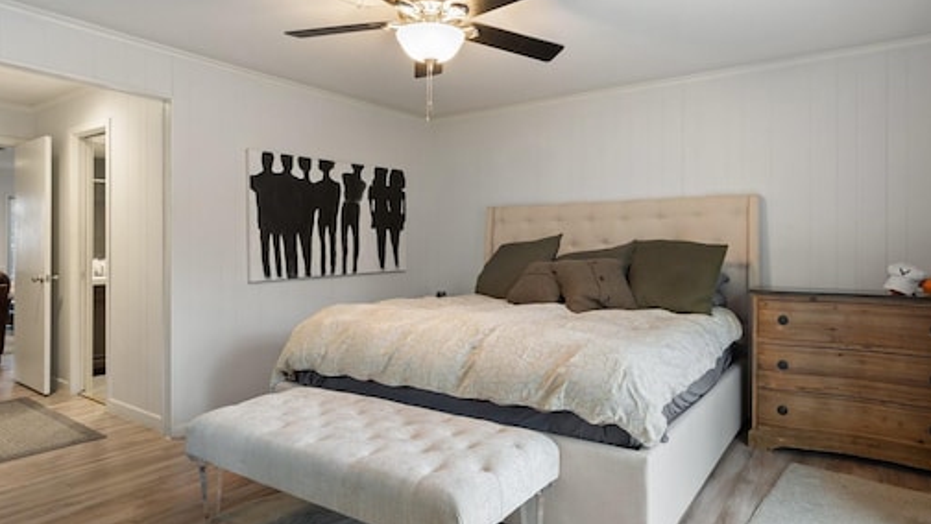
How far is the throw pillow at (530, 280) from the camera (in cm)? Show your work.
Edge pixels: (507, 294), (561, 294)
Actual size: about 34.0 cm
Apparent size = 561 - 507 = 54 px
Focal length: about 570 px
Depth = focal length * actual size / apparent size = 570 * 34.0 / 54 = 358.9 cm
